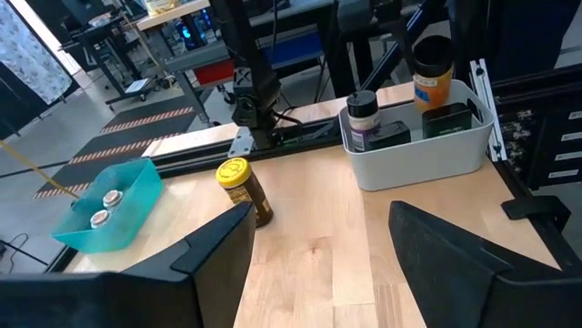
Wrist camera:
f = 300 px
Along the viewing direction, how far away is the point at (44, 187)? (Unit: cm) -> 286.1 cm.
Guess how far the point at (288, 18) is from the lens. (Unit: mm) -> 948 mm.
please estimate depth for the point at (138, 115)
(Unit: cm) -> 355.9 cm.
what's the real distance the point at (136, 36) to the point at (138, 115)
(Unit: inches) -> 52.6 in.
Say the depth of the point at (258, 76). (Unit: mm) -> 500 mm.
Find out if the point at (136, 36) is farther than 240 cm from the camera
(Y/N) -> Y.
